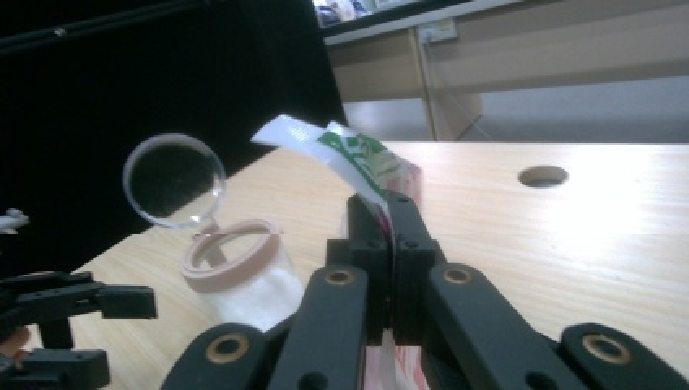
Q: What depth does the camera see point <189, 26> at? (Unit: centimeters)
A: 101.8
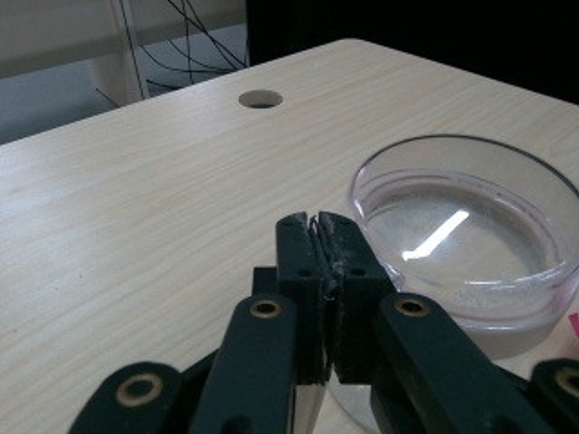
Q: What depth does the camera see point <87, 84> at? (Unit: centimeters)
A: 197.1
